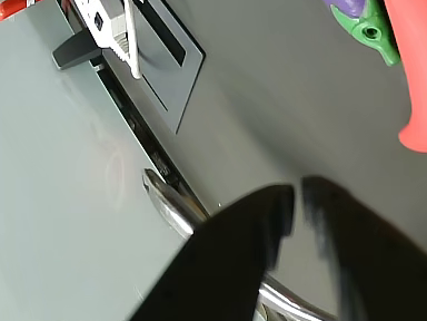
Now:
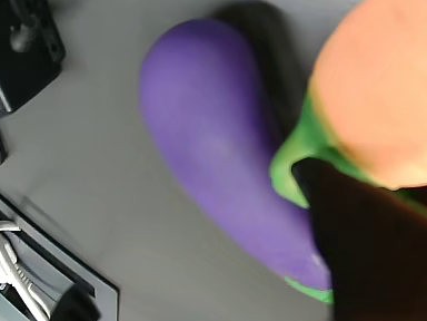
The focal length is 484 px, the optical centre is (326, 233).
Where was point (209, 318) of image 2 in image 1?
[267, 84]
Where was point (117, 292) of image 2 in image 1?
[203, 56]
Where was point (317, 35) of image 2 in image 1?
out of view
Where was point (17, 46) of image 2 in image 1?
out of view
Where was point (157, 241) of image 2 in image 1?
[253, 6]
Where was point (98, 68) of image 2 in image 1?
out of view
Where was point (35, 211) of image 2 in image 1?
out of view
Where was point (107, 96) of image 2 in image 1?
out of view
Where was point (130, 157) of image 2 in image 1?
out of view
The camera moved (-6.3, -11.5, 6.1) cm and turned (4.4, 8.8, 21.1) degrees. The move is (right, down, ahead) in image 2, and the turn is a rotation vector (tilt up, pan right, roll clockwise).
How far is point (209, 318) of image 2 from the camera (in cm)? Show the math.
Match in image 1: (267, 84)
Lens distortion: too large to triangulate
Depth: about 31.3 cm
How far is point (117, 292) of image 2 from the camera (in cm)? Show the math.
Match in image 1: (203, 56)
Lens distortion: too large to triangulate
Depth: about 34.4 cm
